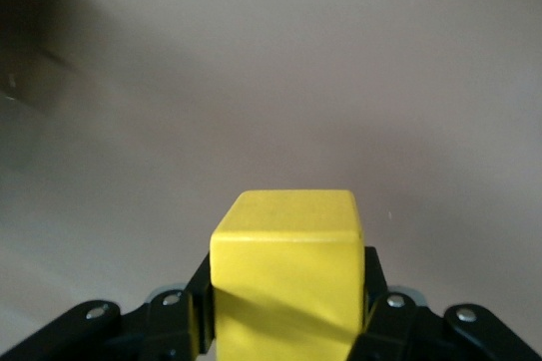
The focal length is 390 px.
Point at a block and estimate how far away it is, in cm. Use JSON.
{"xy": [286, 247], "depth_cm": 12.1}
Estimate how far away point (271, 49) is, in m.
0.452
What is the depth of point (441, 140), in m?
0.457
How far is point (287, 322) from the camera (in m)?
0.124
